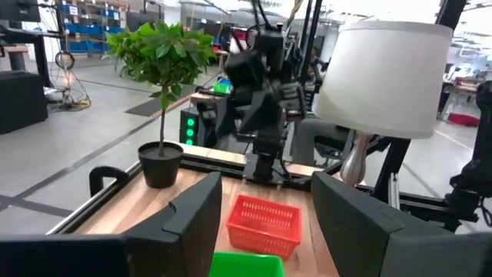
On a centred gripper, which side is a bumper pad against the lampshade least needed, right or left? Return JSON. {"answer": "left"}
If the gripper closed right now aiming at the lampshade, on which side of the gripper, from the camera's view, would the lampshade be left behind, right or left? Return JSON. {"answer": "right"}
